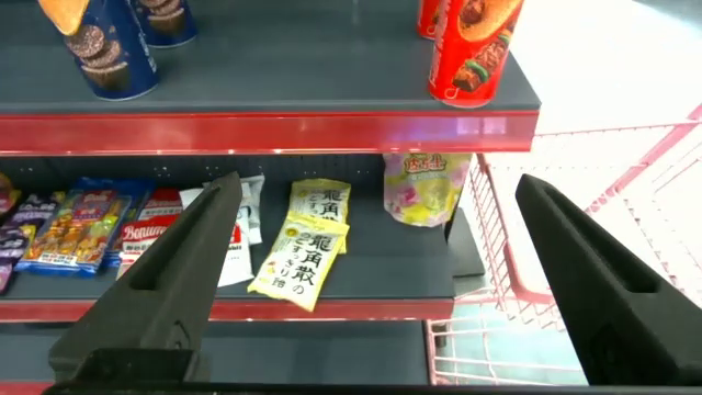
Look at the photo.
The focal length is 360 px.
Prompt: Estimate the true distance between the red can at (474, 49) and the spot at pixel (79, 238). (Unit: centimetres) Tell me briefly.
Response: Looks like 79.9cm.

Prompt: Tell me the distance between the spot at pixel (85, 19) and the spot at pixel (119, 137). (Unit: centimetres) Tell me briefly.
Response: 10.4cm

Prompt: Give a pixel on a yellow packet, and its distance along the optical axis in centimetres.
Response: (307, 252), 69.6cm

